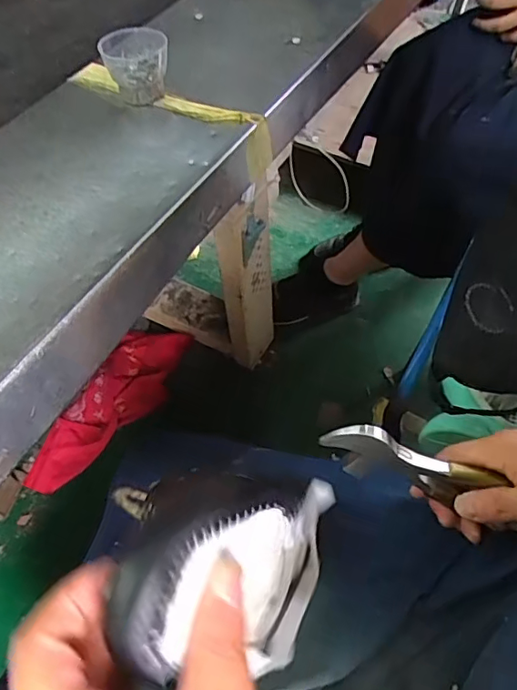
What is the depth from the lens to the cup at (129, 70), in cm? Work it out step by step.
Edge pixels: (133, 27), (133, 105)
Actual span across the line of sight ~ 7.6 cm
Span in the image = 105 - 27 = 78 px
Focal length ~ 540 px
Depth = focal length * actual span / span in the image = 540 * 7.6 / 78 = 52.6 cm
